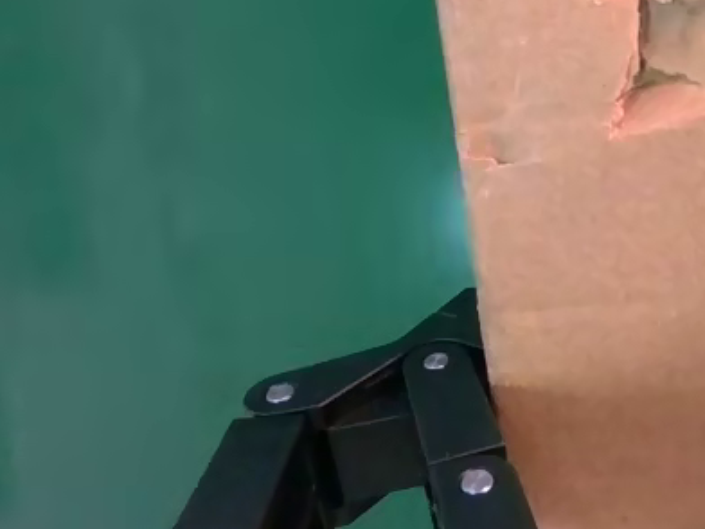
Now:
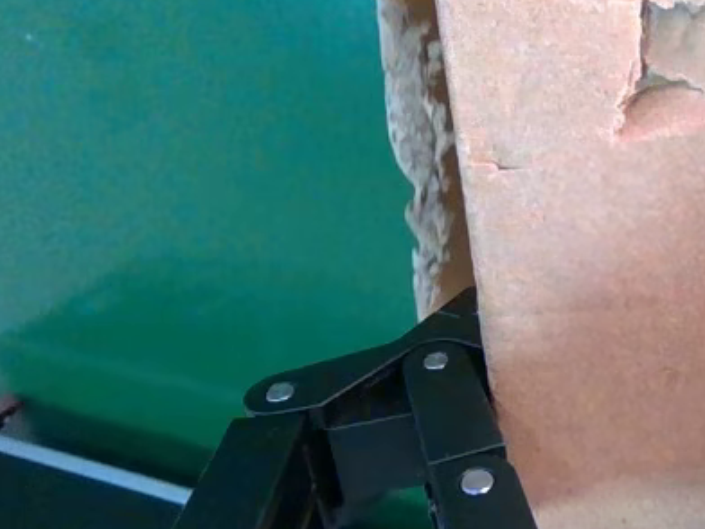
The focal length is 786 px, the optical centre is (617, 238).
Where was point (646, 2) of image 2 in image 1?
moved
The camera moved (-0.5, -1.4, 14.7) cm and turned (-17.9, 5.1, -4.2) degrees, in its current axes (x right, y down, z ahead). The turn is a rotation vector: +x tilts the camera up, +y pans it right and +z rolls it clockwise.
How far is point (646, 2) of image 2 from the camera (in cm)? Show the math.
In image 1: it moved, so can't triangulate
Estimated depth ≈ 10.2 cm
